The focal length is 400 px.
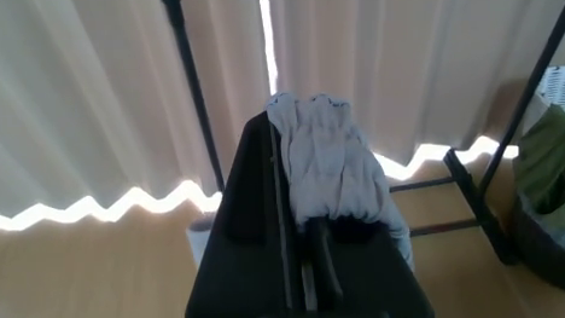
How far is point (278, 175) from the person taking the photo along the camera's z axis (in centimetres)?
9.1

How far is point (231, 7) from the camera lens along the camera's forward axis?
865 millimetres

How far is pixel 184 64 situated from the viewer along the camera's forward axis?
2.391 ft

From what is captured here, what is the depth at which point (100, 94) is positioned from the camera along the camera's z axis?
971 mm

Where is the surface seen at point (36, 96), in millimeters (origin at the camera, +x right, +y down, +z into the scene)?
(-614, -157, 942)

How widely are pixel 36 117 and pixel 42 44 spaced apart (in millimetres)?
218

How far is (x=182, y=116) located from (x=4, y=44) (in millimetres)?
442

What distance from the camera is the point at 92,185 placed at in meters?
1.226

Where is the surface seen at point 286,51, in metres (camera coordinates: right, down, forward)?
(0.008, -0.262, 0.956)

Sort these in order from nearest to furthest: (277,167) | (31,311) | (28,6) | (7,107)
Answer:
(277,167)
(28,6)
(7,107)
(31,311)

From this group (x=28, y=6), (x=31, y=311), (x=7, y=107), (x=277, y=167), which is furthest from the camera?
(x=31, y=311)

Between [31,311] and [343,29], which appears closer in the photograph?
[343,29]

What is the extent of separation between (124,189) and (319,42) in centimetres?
81.5

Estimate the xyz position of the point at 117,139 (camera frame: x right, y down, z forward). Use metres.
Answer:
(-0.476, -0.056, 1.112)

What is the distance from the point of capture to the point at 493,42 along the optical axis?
1.051 metres

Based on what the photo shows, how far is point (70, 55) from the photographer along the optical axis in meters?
0.883

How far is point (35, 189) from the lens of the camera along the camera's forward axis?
1.216 m

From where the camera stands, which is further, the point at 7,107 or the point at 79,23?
the point at 7,107

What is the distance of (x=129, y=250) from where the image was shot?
1256 millimetres

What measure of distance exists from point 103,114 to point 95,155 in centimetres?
19.1

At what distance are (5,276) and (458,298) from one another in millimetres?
1361

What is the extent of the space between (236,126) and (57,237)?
72.9cm

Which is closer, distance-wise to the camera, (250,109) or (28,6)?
(28,6)
